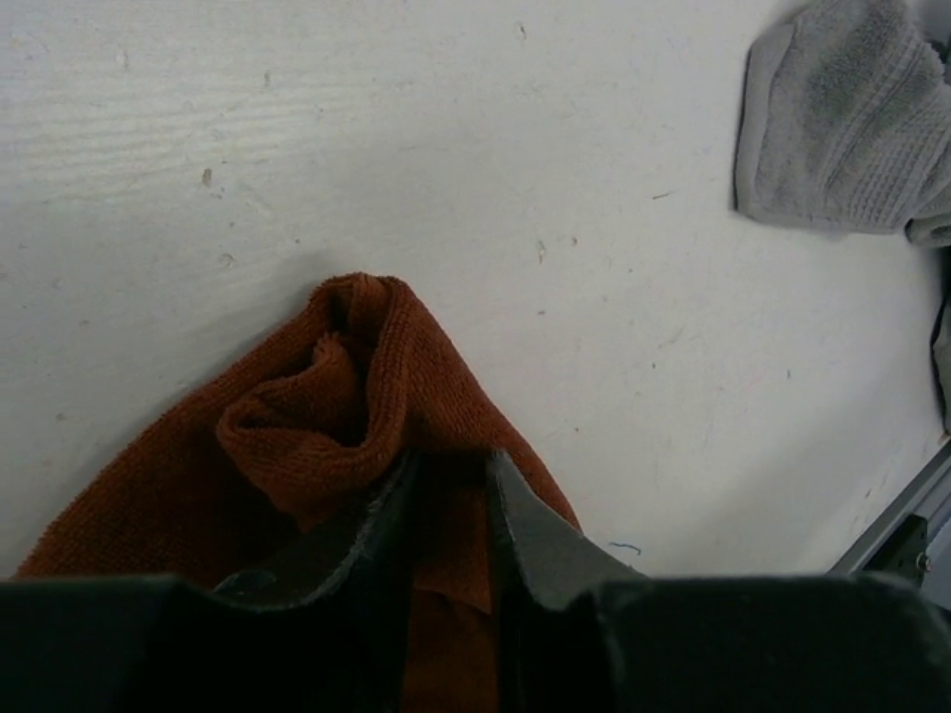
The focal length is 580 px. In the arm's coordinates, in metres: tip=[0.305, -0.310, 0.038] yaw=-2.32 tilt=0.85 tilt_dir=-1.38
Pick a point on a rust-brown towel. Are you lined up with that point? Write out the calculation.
Rust-brown towel: at (320, 409)
Spot straight below the gripper: (453, 456)
Gap right in the picture ≈ -0.033 m
Gap up in the picture ≈ 0.017 m
Picture right, in the arm's axes = (cos(yaw), sin(yaw)) = (cos(-2.32), sin(-2.32)) = (-0.681, -0.732)
Picture up, in the arm's axes = (-sin(yaw), cos(yaw)) = (0.732, -0.681)
Move = gap right × picture right + gap up × picture up = -0.033 × (-0.681, -0.732) + 0.017 × (0.732, -0.681) = (0.035, 0.013) m
Goal = tip + move = (0.305, -0.310) + (0.035, 0.013) = (0.340, -0.297) m
Length of the move = √(0.035² + 0.013²) = 0.037 m
Lined up (within 0.02 m)? 0.037 ≥ 0.02, so no
